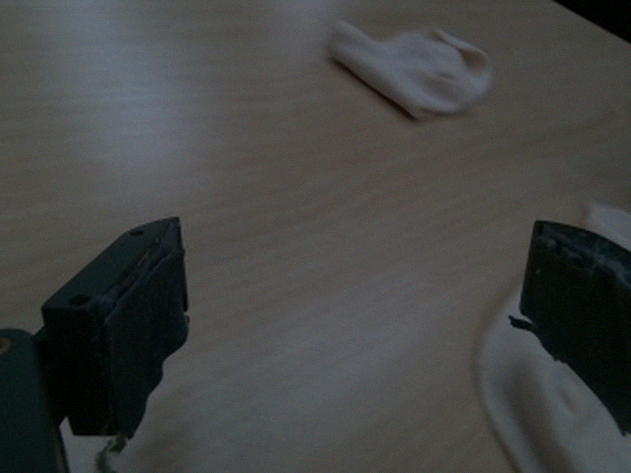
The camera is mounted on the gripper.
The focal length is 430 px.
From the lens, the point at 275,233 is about 17 cm away.
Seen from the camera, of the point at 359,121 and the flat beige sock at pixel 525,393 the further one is the point at 359,121.
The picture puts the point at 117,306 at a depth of 7 cm.
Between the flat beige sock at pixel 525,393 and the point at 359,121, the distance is 16 cm.
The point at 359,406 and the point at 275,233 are 7 cm apart.
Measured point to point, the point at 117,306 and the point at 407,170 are 18 cm apart.
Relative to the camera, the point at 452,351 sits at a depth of 15 cm.
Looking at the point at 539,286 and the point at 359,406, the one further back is the point at 359,406.
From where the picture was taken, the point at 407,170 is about 22 cm away.
